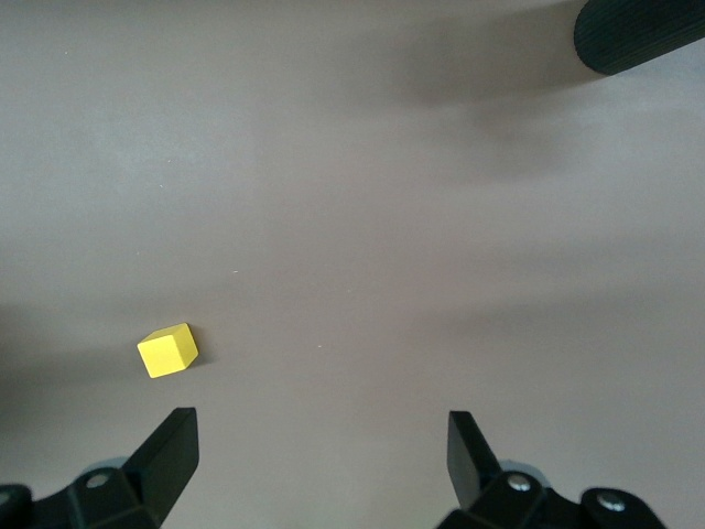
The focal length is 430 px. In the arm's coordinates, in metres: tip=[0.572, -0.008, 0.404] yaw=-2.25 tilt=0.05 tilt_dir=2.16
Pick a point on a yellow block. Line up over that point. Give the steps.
Yellow block: pixel (169, 351)
Spot straight below the gripper: (348, 260)
Gap right in the image ≈ -0.227 m
Gap up in the image ≈ -0.105 m
Image right, in the arm's axes = (cos(yaw), sin(yaw)) = (cos(-2.25), sin(-2.25)) = (-0.628, -0.778)
Image up, in the arm's axes = (-sin(yaw), cos(yaw)) = (0.778, -0.628)
Move = gap right * image right + gap up * image up = -0.227 * (-0.628, -0.778) + (-0.105) * (0.778, -0.628) = (0.061, 0.243) m
Goal = tip + move = (0.572, -0.008) + (0.061, 0.243) = (0.633, 0.235) m
Distance to move = sqrt(0.061^2 + 0.243^2) = 0.251 m
Lined up to begin with (within 0.02 m)? 0.251 >= 0.02, so no
